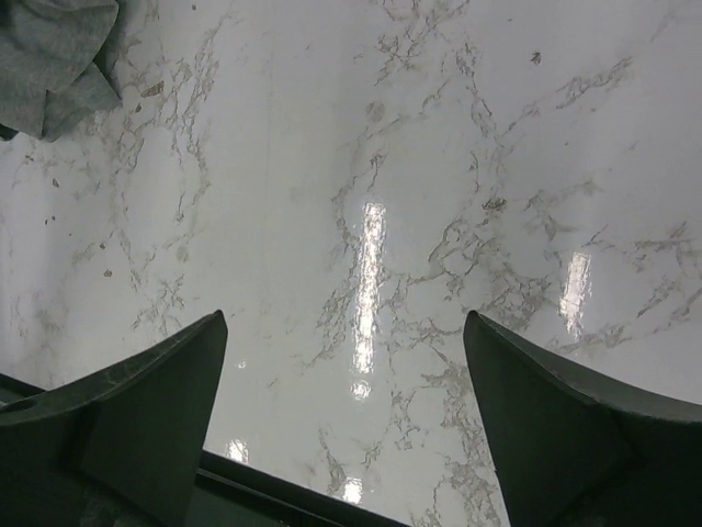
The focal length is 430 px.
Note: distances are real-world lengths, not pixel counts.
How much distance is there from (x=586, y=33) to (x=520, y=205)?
9.6 centimetres

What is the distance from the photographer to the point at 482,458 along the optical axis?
27.5 centimetres

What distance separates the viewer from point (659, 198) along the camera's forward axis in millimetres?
222

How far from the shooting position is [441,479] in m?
0.287

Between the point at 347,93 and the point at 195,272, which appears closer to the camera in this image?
the point at 347,93

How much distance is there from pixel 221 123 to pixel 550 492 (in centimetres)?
31.2

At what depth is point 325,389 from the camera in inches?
12.37

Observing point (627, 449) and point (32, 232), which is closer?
point (627, 449)

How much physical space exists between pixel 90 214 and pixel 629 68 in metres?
0.422

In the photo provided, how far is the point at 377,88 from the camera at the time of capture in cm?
27.3

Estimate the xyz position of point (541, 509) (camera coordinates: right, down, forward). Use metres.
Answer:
(0.041, 0.053, 0.091)

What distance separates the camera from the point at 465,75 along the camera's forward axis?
0.252 metres

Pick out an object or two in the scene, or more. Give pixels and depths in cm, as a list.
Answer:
- grey shirt (55, 55): 31.4 cm

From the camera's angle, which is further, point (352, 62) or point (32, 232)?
point (32, 232)

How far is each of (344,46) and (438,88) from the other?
0.069m

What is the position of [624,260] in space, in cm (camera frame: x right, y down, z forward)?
(15.0, -0.2, 23.1)

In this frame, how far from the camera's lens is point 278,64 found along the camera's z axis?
0.978 feet

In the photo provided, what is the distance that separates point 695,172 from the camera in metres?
0.215
